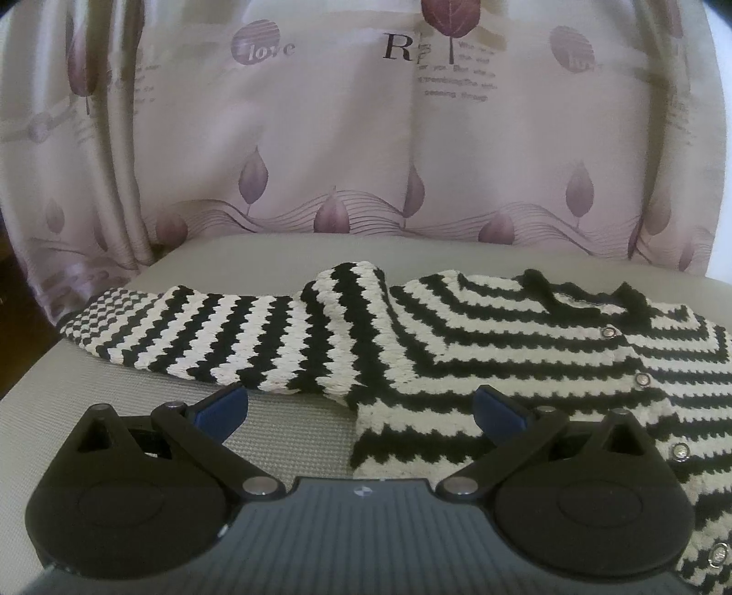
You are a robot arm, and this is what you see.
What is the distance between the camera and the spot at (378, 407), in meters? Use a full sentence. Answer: In this image, the depth of the spot at (378, 407) is roughly 0.197 meters.
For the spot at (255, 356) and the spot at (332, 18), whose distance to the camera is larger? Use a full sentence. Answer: Seen from the camera, of the spot at (255, 356) and the spot at (332, 18) the further one is the spot at (332, 18).
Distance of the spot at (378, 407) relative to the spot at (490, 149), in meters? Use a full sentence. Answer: The actual distance between the spot at (490, 149) and the spot at (378, 407) is close to 0.389 meters.
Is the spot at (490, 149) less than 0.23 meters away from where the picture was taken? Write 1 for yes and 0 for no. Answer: 0
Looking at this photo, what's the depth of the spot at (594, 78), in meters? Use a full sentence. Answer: Judging by eye, the spot at (594, 78) is 0.337 meters from the camera.
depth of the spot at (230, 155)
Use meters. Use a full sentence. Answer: From the viewpoint of this photo, the spot at (230, 155) is 0.468 meters away.
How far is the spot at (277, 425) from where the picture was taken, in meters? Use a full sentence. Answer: The range from the camera to the spot at (277, 425) is 0.203 meters.
